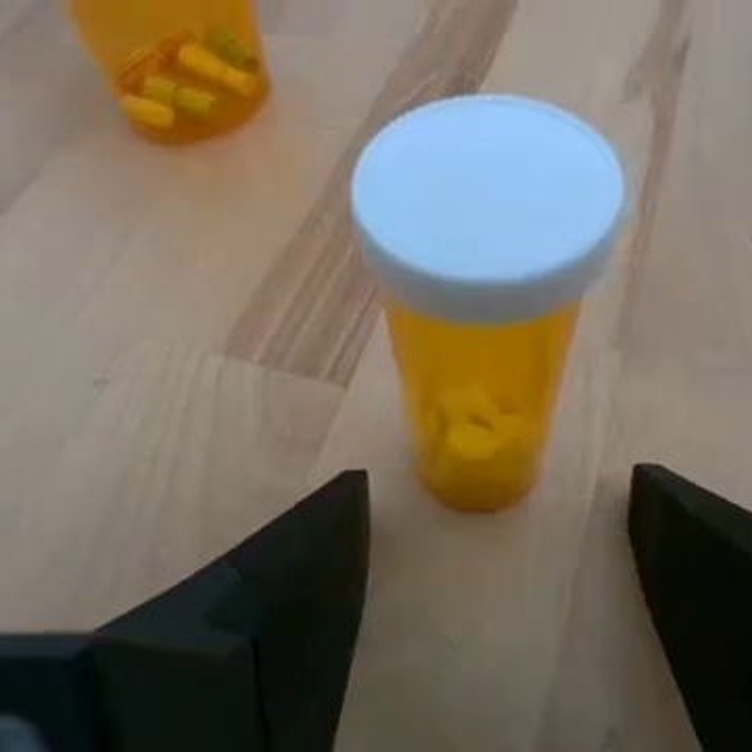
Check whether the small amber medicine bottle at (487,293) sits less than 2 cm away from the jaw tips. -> Nope
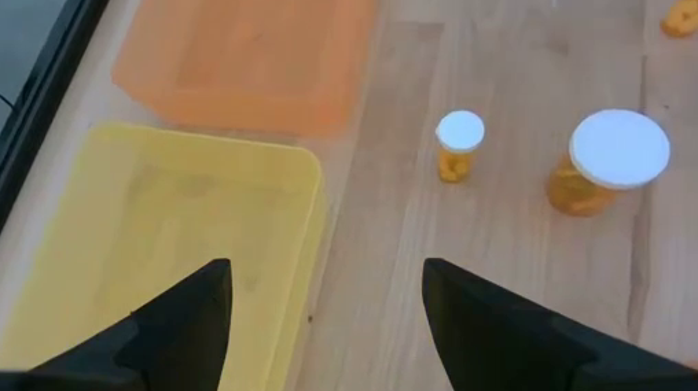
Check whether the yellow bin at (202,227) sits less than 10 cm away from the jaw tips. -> Nope
